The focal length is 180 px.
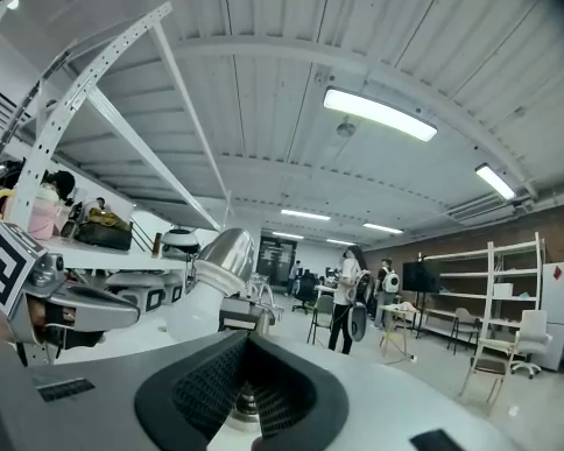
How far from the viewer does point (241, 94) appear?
170.6 cm

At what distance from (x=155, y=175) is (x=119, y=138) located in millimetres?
330

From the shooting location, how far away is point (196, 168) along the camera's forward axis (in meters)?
1.404

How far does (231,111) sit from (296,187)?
2130mm

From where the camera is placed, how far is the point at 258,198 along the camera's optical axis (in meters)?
4.532

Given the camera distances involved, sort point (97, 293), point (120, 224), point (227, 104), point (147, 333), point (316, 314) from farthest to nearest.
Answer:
point (316, 314) → point (227, 104) → point (120, 224) → point (147, 333) → point (97, 293)

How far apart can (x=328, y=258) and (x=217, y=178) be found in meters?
4.382

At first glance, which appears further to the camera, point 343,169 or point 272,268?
point 272,268

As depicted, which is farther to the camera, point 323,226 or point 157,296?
point 323,226

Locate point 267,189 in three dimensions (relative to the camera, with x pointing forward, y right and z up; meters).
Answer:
(3.987, -0.322, 0.831)

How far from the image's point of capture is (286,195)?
165.46 inches

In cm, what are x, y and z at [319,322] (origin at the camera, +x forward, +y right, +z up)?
(224.6, 56.4, -133.1)

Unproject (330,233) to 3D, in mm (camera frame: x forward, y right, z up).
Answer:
(5126, 1414, -227)

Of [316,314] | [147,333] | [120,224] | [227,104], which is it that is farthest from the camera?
[316,314]

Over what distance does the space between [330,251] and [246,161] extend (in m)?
3.649

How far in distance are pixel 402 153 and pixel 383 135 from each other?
0.485 m

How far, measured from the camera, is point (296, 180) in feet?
11.350

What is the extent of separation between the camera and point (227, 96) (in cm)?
170.8

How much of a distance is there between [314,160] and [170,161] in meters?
2.184

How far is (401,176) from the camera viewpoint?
283.8cm

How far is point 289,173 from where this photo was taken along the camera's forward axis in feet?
9.725

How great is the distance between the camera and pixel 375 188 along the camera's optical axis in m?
3.181

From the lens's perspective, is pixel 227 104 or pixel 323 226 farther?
pixel 323 226
